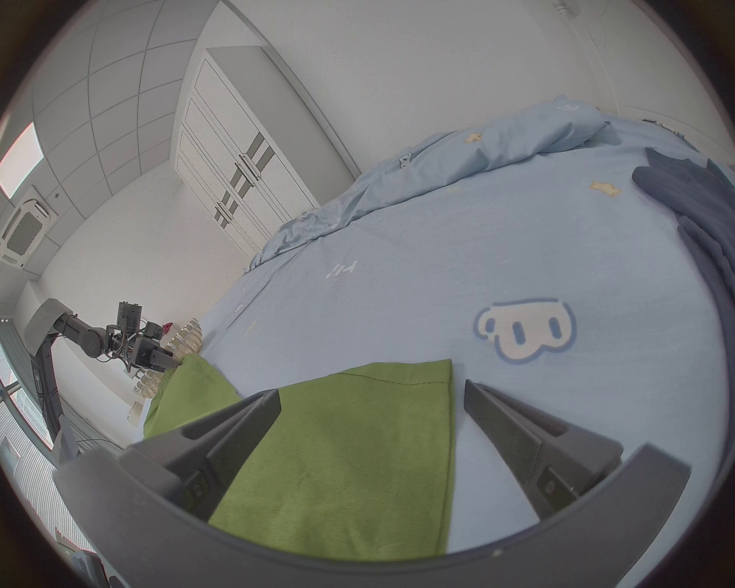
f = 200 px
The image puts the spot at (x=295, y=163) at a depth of 107 centimeters.
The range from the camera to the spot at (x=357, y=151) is 130 centimeters.
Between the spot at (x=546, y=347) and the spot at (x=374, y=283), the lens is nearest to the spot at (x=546, y=347).
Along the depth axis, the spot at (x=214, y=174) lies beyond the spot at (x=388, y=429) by 125 centimeters.
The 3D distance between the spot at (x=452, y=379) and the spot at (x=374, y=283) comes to 13 centimeters.
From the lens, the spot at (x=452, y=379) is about 9 centimeters away.
